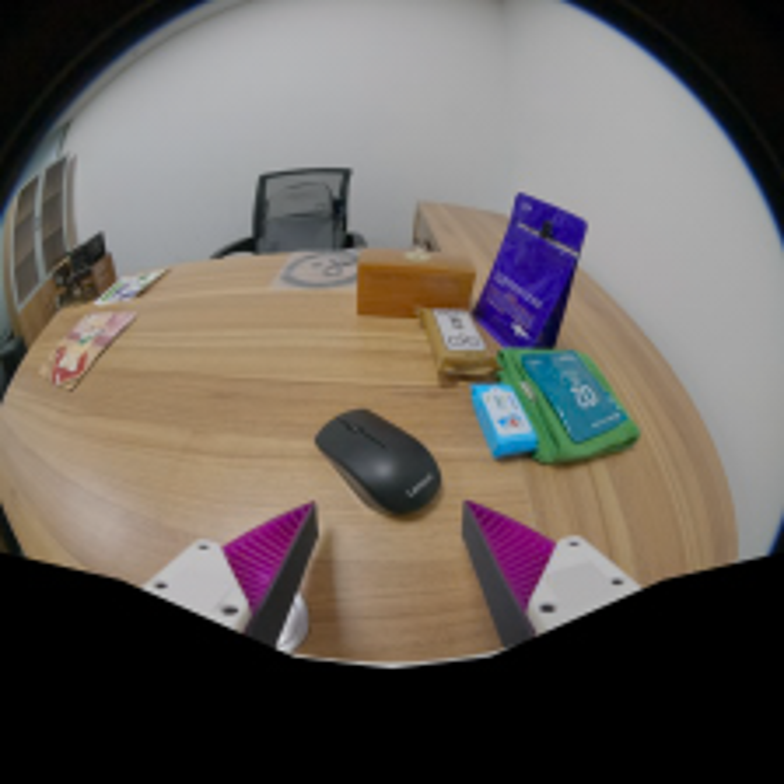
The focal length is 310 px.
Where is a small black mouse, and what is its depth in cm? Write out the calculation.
Pixel: (386, 467)
Endpoints: (355, 486), (407, 434)
Apparent size = √((407 - 355)² + (486 - 434)²) = 74 px
True size ≈ 5.6 cm
Distance from the camera = focal length × true size / apparent size = 310 × 5.6 / 74 = 23.5 cm
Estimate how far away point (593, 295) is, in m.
0.58
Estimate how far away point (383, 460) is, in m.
0.22
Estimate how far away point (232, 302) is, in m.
0.42
